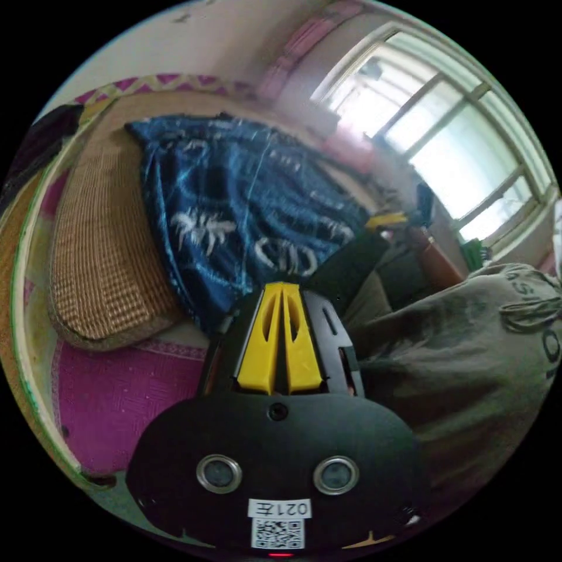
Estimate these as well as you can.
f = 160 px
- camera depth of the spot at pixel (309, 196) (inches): 13.1
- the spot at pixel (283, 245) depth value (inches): 8.8
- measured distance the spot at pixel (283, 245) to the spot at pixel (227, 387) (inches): 7.6
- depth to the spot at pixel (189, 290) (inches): 5.2
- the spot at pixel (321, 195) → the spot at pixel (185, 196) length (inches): 12.2
